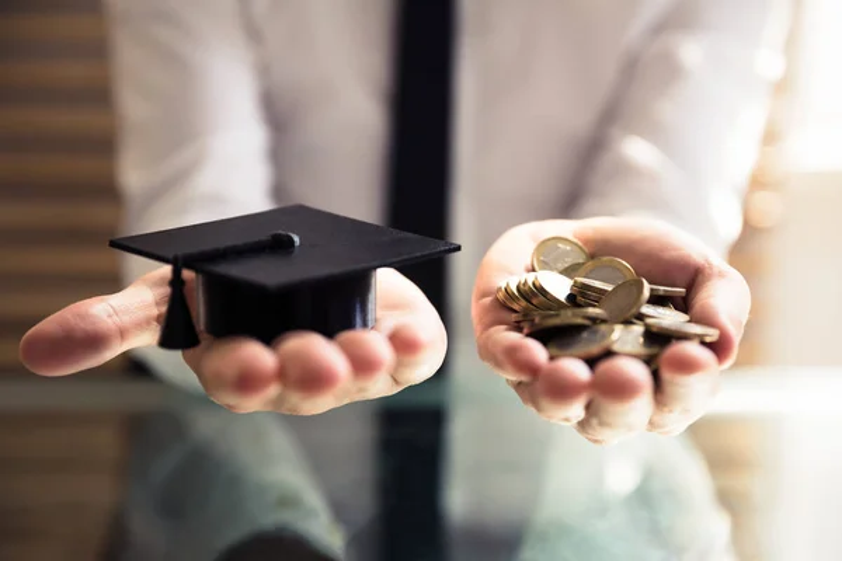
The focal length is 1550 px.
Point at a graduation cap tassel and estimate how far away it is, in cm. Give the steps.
Location: (178, 316)
Edge pixels: (177, 255), (178, 349)
Apparent size = √((178 - 177)² + (349 - 255)²) = 94 px
Physical size ≈ 3.9 cm
Depth = focal length · physical size / apparent size = 1550 · 3.9 / 94 = 64.3 cm
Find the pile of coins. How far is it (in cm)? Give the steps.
Location: (595, 305)
Edge pixels: (503, 282), (716, 338)
Apparent size = √((716 - 503)² + (338 - 282)²) = 220 px
Physical size ≈ 9.7 cm
Depth = focal length · physical size / apparent size = 1550 · 9.7 / 220 = 68.3 cm
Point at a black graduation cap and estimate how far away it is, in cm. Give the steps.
Location: (278, 272)
Edge pixels: (110, 244), (458, 250)
Apparent size = √((458 - 110)² + (250 - 244)²) = 348 px
Physical size ≈ 15.1 cm
Depth = focal length · physical size / apparent size = 1550 · 15.1 / 348 = 67.3 cm
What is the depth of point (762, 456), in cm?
79.3
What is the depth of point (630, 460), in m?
0.78
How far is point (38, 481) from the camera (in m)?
0.75
